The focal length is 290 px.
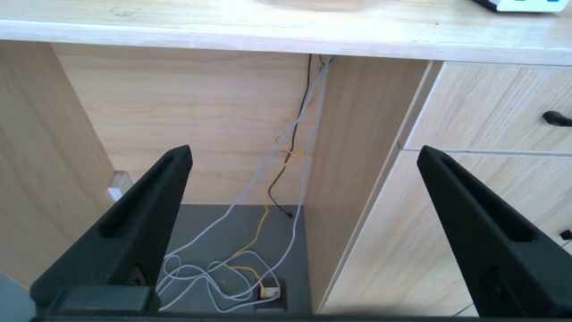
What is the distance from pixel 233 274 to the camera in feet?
3.746

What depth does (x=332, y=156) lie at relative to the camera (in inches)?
31.75

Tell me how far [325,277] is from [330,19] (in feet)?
2.355

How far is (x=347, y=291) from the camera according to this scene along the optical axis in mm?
778

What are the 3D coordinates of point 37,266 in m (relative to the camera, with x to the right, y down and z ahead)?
(-0.664, 0.265, 0.793)

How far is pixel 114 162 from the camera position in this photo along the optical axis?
113.6 cm

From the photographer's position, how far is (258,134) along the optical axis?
1.046m

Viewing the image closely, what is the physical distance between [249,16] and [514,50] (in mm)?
264

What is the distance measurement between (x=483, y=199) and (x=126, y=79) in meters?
0.994

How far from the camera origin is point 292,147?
1.087m

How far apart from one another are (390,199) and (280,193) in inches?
33.04

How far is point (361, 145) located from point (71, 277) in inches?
21.06

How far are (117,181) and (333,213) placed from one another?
0.850 m

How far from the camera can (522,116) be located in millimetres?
341

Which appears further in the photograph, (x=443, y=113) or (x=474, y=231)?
(x=443, y=113)

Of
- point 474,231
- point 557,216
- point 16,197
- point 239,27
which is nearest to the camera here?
point 474,231

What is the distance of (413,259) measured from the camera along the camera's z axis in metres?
0.624

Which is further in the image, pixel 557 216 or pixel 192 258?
pixel 192 258

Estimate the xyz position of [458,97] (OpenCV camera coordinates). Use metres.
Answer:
(0.184, -0.075, 0.319)

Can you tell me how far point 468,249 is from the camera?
0.099 meters

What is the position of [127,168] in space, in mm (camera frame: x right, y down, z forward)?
(-623, 7, 1163)

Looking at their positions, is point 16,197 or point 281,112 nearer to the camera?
point 16,197

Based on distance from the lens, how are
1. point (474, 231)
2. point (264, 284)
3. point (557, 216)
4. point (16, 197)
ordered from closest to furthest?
point (474, 231) < point (557, 216) < point (16, 197) < point (264, 284)
